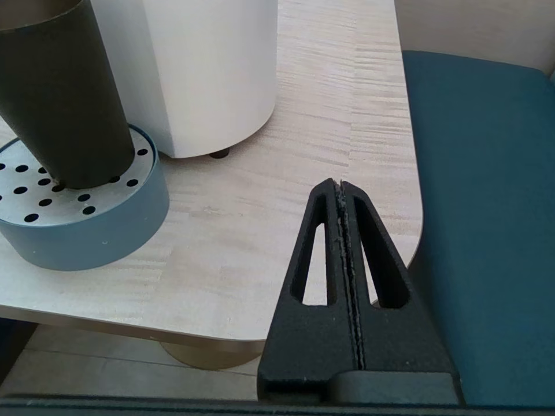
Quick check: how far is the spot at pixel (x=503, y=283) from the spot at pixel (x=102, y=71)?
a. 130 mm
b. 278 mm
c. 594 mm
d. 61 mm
c
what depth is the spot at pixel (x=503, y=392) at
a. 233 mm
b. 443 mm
b
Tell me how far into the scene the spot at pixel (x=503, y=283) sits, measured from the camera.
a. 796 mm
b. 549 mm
b
